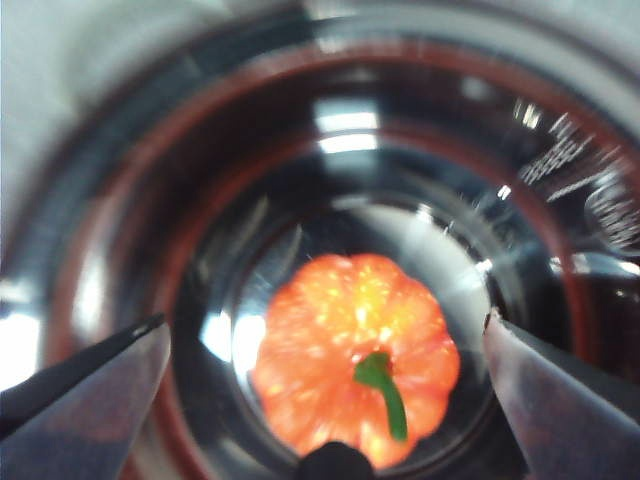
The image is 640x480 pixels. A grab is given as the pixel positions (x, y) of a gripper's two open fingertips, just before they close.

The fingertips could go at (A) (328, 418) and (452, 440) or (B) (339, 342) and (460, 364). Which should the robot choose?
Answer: A

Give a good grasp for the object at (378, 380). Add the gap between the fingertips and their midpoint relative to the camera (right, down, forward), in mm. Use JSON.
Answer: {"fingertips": [[352, 438], [443, 394]], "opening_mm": 33, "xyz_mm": [23, 58, 146]}

